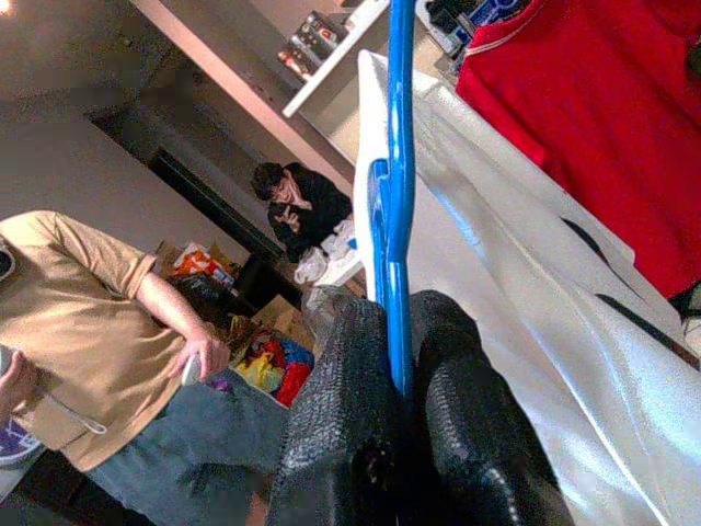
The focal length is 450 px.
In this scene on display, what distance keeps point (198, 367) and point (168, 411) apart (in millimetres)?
182

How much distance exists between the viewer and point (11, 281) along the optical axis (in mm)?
907

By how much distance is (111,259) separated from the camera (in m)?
1.031

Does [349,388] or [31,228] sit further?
[31,228]

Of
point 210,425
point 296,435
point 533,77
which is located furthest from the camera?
point 210,425

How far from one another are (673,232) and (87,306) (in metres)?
1.218

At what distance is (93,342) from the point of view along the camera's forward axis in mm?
926

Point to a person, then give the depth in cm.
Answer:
(99, 329), 94.1 cm

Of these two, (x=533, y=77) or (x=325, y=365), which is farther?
(x=533, y=77)

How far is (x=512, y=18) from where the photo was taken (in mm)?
759

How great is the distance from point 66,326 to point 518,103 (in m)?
1.005

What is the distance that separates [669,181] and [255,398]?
100.7 cm

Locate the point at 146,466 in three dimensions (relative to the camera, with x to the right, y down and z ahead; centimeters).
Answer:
(-44.9, 46.0, 95.7)

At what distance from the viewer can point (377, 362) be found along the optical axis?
0.068 meters

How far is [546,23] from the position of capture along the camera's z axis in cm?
75.4

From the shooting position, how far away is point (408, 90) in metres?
0.077

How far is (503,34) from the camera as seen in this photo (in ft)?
2.487

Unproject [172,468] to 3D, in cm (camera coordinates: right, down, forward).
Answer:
(-40.0, 47.5, 97.8)
